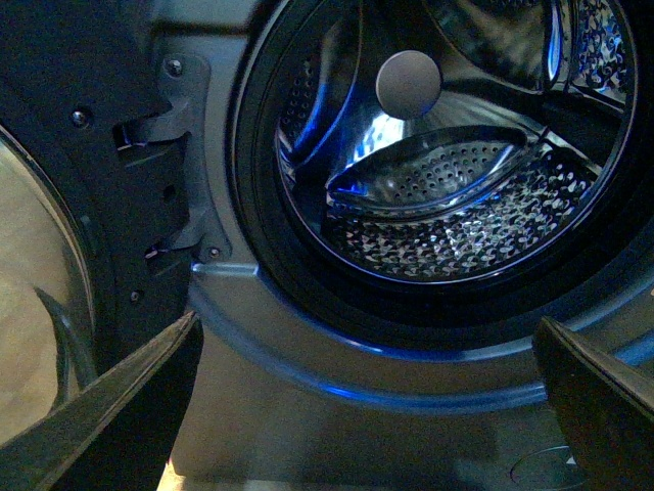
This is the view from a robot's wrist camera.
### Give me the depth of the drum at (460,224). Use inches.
~28.2 inches.

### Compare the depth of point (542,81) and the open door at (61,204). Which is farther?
Point (542,81).

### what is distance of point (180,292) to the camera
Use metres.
~0.321 metres.

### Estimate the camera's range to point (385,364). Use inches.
~16.0 inches.

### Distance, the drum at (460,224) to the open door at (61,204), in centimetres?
~63.1 centimetres.

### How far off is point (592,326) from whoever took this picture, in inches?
~15.1 inches.

